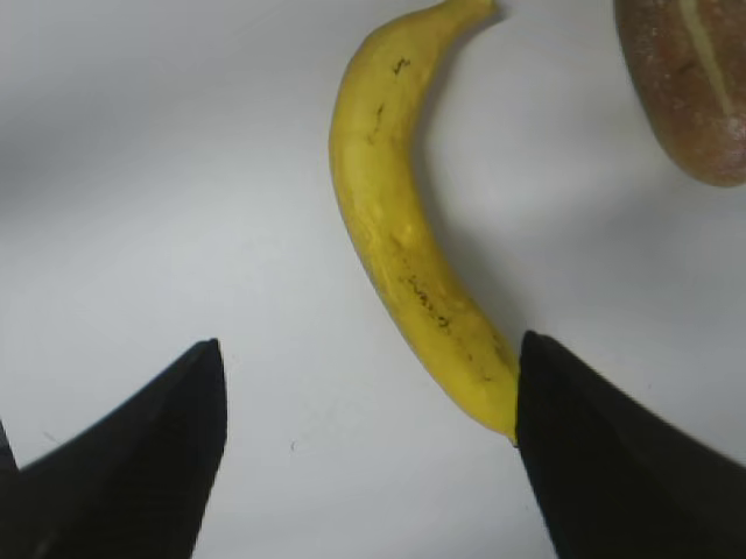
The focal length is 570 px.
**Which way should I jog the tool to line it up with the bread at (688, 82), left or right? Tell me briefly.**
I'm going with right.

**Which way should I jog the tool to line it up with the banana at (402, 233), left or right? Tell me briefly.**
I'm going with right.

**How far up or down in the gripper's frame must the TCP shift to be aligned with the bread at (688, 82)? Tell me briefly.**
Shift 0.045 m up.

